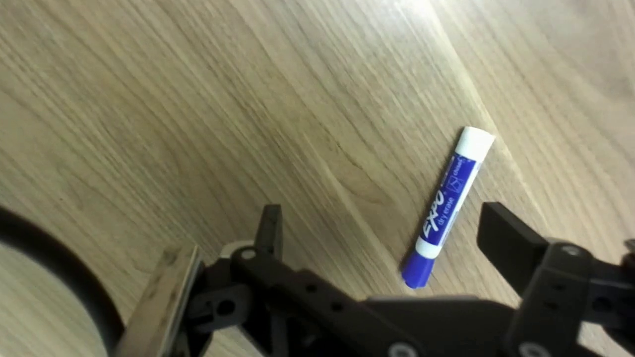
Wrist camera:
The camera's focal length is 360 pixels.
Seen from the camera, which is farther off, the spot at pixel 209,274 or the spot at pixel 551,46?
A: the spot at pixel 209,274
B: the spot at pixel 551,46
=> B
How far from the camera would you say the slim purple-blue marker at 444,198 is?
A: 9.7 inches
B: 5.1 inches
=> A
Which object lies further away from the lens, the spot at pixel 160,334 or the spot at pixel 50,60?
A: the spot at pixel 50,60
B: the spot at pixel 160,334
=> A
Judging from the image, how far is the slim purple-blue marker at 444,198 from the spot at pixel 174,101?
A: 15.8 inches
B: 7.6 inches
C: 32.9 inches
=> B
Quick one: depth of the spot at pixel 85,179?
A: 46.5 inches
B: 10.5 inches
C: 17.2 inches
D: 28.3 inches
=> B
what is distance of the spot at pixel 103,56 to the camera
A: 19.0 inches
B: 9.4 inches
C: 38.7 inches
=> B
